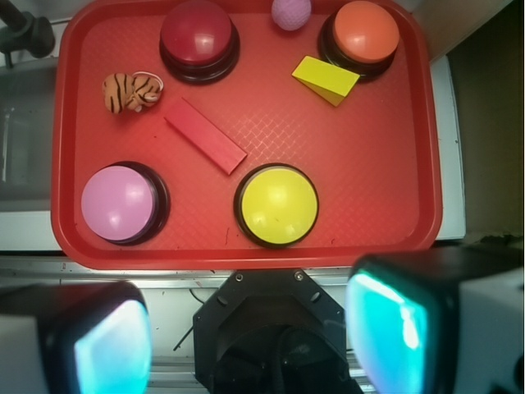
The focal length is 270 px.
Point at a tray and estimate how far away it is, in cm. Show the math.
Pixel: (367, 151)
Edge pixels: (54, 135), (435, 135)
Size in pixels = 435 − 54 = 381 px
True size ≈ 40.9 cm
Depth = focal length × true size / size in pixels = 270 × 40.9 / 381 = 29.0 cm
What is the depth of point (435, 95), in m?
0.305
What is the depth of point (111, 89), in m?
0.245
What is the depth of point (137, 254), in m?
0.276
